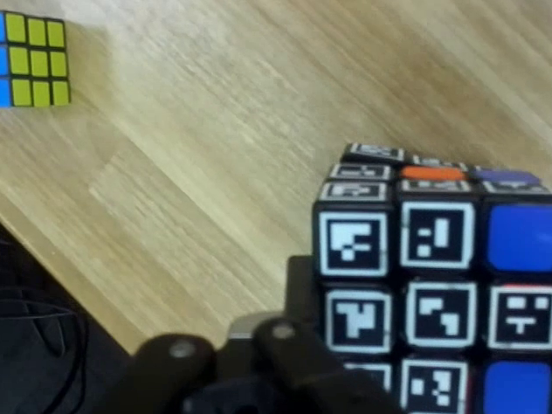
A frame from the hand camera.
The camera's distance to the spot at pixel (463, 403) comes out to 14.5 cm.
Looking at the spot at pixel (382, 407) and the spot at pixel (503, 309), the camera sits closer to the spot at pixel (382, 407).
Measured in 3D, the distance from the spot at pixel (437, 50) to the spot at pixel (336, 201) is 6.5 cm.
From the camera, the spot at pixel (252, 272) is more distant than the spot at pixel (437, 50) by 3.4 cm.
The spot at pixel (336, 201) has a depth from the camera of 14.2 cm.
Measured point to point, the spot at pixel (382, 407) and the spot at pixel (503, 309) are 6.0 cm apart.
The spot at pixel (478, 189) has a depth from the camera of 14.2 cm.
